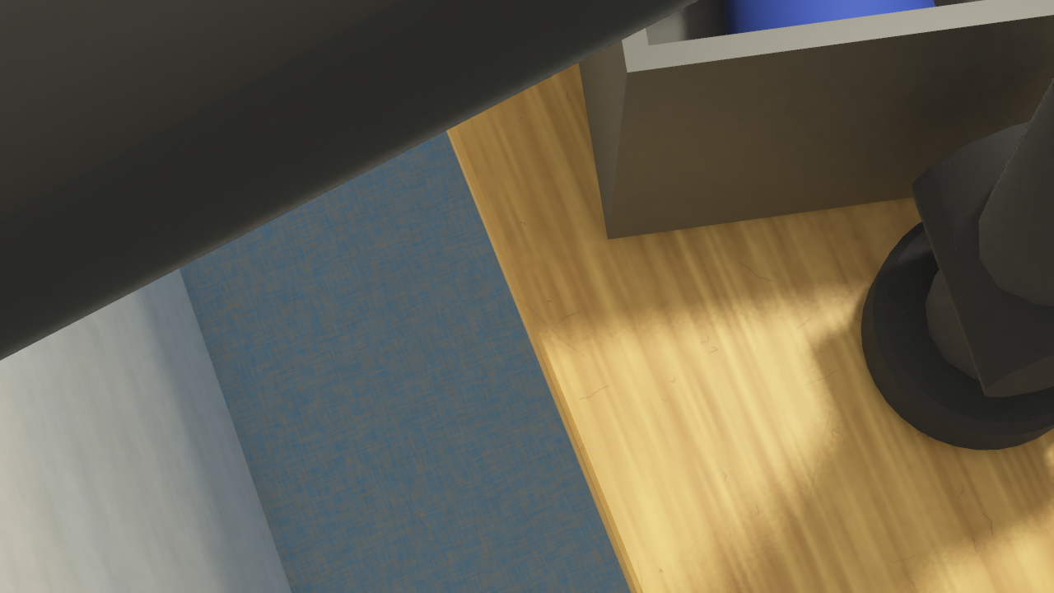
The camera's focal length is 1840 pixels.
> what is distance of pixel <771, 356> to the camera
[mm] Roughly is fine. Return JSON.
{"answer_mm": 738}
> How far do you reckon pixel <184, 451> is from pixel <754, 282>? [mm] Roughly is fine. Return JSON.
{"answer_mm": 559}
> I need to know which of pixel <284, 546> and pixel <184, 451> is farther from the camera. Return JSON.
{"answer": "pixel <284, 546>"}
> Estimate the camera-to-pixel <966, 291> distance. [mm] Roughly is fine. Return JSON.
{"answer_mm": 623}
